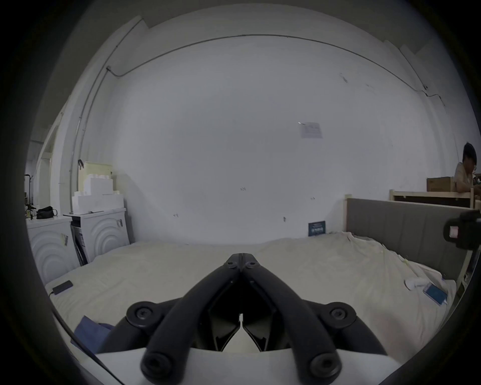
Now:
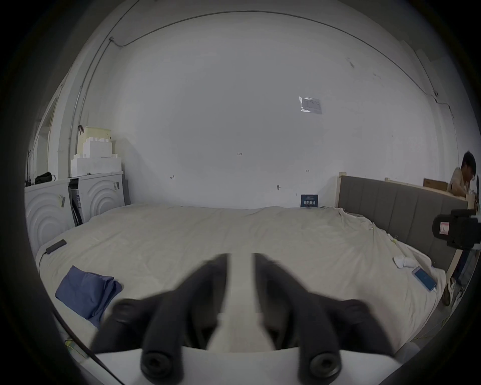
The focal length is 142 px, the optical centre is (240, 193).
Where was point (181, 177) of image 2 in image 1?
[185, 215]
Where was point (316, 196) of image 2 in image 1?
[323, 223]
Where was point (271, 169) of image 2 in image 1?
[276, 202]
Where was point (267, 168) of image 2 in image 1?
[272, 201]
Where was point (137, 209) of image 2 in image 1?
[143, 249]
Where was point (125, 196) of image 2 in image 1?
[129, 234]
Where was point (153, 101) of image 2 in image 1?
[152, 136]
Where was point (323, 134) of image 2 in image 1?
[324, 158]
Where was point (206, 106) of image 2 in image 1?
[204, 141]
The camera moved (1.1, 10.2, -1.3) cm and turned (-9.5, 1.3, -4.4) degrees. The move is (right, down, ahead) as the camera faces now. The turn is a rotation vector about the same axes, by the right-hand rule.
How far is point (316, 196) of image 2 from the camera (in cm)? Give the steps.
Match in image 1: (323, 223)
Lens distortion: too large to triangulate
Estimated depth ≈ 121.0 cm
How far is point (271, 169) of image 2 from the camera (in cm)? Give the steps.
Match in image 1: (276, 202)
Lens distortion: small
Corrected for the turn = (276, 202) rotated by (9.5, -1.3, 4.4) degrees = (273, 181)
Disparity in y = 181 - 169 = 12 px
Pixels from centre = 181 - 193 = -12 px
Depth = (focal length × move down - pixels from centre × move ahead) / disparity = (142 × 10.2 - (-12) × (-1.3)) / 12 = (1448.4 - 15.6) / 12 = 1432.8 / 12 = 119.4 cm
